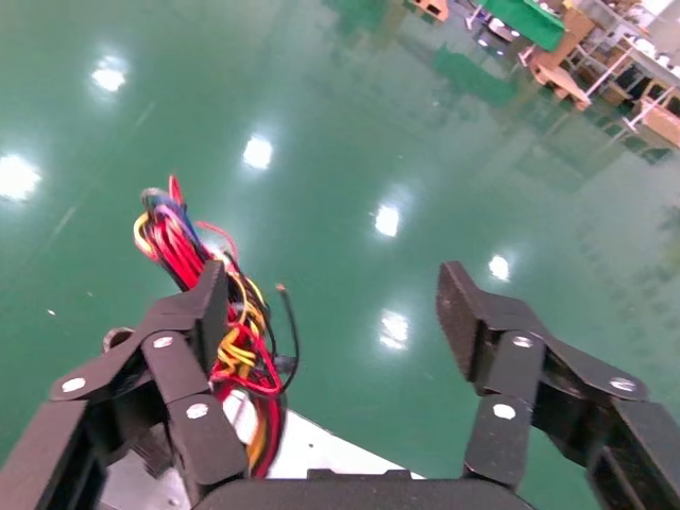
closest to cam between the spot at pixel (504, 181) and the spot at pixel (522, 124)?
That's the spot at pixel (504, 181).

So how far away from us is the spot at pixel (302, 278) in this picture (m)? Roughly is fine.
Depth: 1.7 meters.

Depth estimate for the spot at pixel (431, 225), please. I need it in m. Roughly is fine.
I'd say 2.3 meters.

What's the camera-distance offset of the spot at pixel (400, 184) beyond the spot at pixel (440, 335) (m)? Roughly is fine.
It's 0.5 meters farther away.

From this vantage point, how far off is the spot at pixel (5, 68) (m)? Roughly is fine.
It's 1.6 meters away.

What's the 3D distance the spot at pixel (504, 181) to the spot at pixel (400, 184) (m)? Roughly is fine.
About 0.9 meters.

